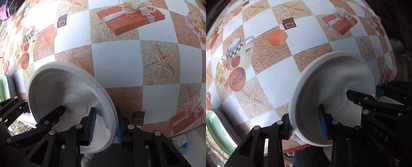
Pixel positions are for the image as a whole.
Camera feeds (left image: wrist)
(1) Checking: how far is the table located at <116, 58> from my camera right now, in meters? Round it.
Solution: 0.12
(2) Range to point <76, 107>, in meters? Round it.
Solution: 0.14
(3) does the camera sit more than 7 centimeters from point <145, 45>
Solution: Yes
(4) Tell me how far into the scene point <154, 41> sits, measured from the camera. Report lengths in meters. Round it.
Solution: 0.10
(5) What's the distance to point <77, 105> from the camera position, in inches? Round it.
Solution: 6
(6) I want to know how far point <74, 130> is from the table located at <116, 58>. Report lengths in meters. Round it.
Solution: 0.10
